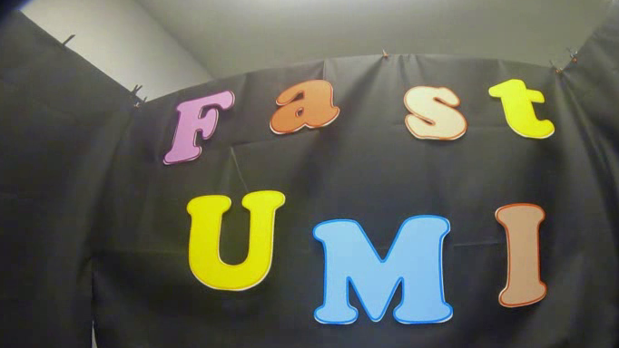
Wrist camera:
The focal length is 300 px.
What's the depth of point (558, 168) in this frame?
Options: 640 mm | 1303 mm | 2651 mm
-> 640 mm
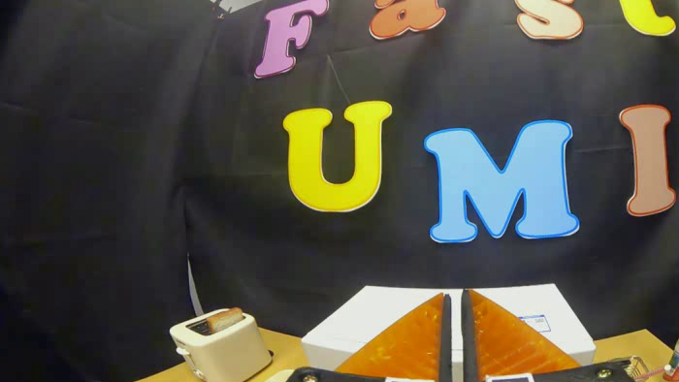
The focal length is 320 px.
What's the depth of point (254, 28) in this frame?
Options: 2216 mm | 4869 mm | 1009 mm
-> 1009 mm
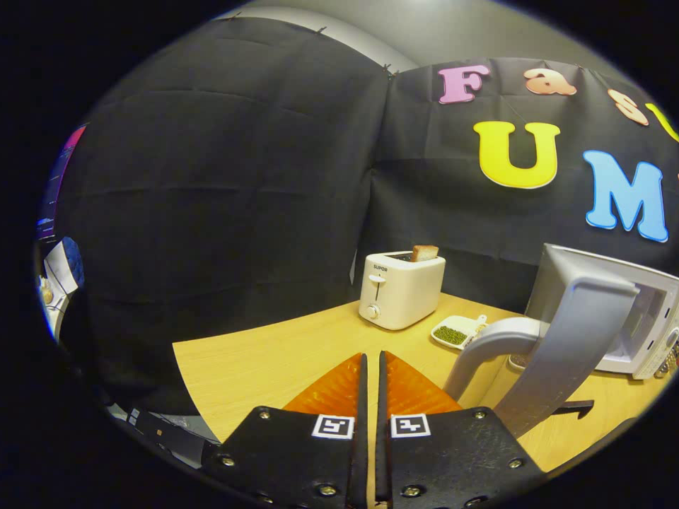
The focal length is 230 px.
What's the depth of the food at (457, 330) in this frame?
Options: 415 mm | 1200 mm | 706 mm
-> 415 mm
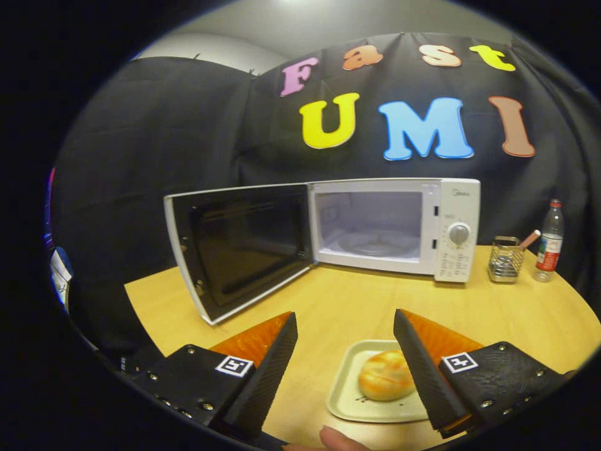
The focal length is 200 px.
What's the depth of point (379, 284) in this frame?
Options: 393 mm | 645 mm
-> 393 mm
